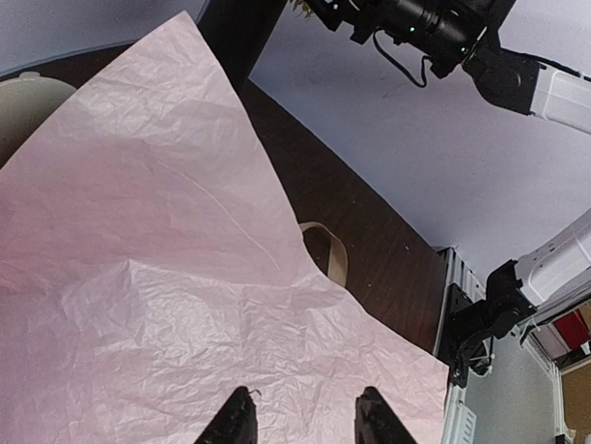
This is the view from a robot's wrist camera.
### What is the depth value of the point at x=459, y=139? [meters]
0.523

### Hey, which is nearer the camera, the point at x=119, y=361 or the point at x=80, y=49?
point at x=119, y=361

### Nearer to camera: the point at x=307, y=340, or the point at x=464, y=390?
point at x=307, y=340

### Checking: how far is the point at x=72, y=335 from my camera right now? [meters]
0.204

